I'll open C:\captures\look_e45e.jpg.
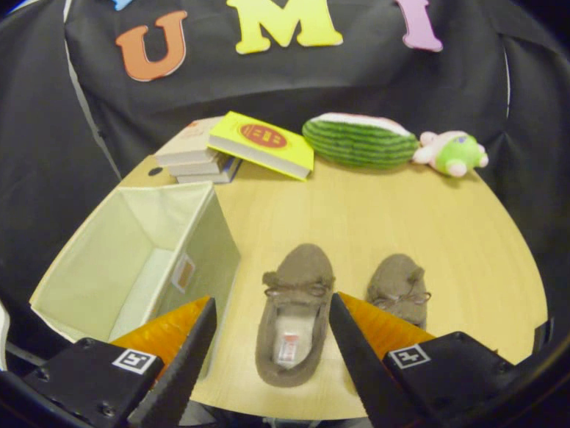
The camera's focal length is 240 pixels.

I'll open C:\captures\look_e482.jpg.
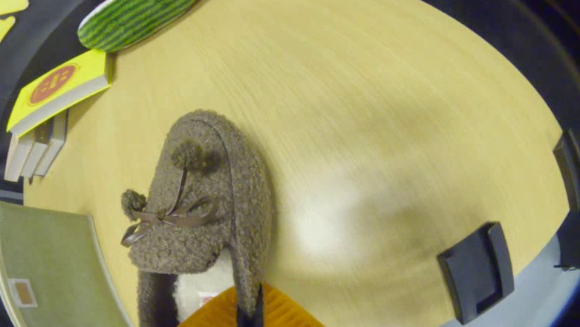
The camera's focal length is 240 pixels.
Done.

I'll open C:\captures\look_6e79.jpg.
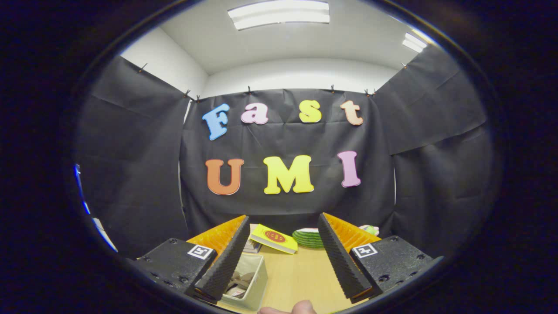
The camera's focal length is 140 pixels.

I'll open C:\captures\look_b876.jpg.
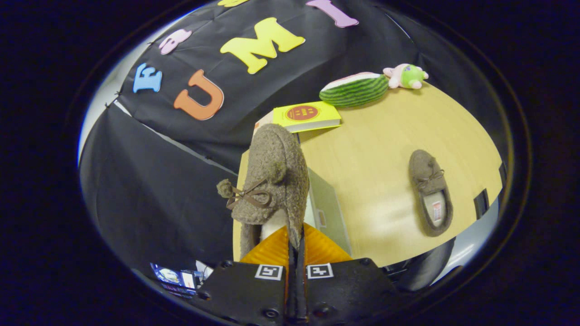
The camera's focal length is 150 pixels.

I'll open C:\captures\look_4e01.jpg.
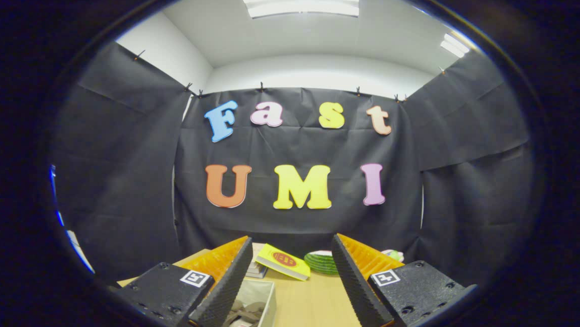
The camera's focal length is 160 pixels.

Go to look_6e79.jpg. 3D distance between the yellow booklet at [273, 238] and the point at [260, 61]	305.7 centimeters.
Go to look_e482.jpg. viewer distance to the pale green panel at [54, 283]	14.8 centimeters.
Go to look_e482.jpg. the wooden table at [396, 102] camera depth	18.9 centimeters.
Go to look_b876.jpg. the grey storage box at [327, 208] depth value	30.4 centimeters.
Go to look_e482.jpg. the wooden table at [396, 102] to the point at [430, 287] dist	16.4 centimeters.
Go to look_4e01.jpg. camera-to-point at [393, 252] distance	58.4 centimeters.
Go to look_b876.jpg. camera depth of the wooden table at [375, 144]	42.2 centimeters.
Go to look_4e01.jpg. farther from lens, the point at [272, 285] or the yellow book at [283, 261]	The yellow book at [283, 261].
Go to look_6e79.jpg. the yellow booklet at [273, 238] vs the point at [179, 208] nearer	The yellow booklet at [273, 238].
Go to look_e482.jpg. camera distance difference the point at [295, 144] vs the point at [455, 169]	5.0 centimeters.
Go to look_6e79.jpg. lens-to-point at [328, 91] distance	135.7 centimeters.
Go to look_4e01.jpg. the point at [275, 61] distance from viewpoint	207.3 centimeters.
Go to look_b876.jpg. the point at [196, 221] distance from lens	80.9 centimeters.
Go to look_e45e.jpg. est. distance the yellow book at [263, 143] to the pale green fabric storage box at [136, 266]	43.4 centimeters.
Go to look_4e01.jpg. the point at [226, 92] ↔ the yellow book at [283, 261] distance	167.1 centimeters.
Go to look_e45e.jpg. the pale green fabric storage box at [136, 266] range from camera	38.0 centimeters.
